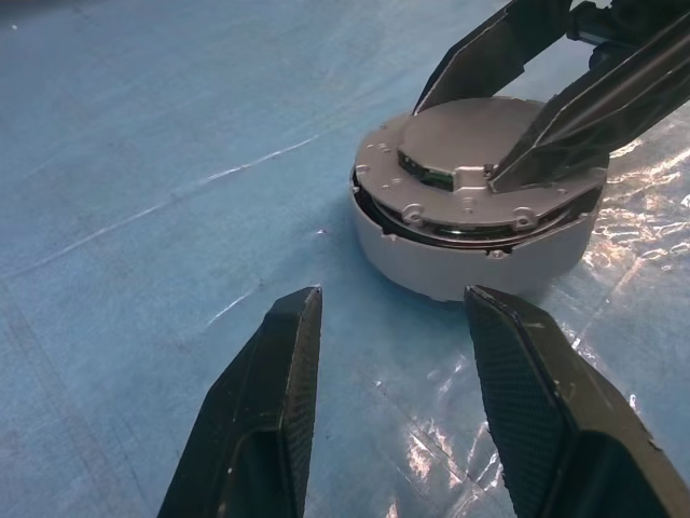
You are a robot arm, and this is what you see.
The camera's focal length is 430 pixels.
proximity winner the surface at (249, 364) vs the surface at (484, 130):
the surface at (249, 364)
proximity winner the surface at (568, 303) vs the surface at (312, 94):
the surface at (568, 303)
proximity winner the surface at (421, 502) vs the surface at (5, 90):
the surface at (421, 502)
the surface at (561, 310) camera range:
16.8 cm
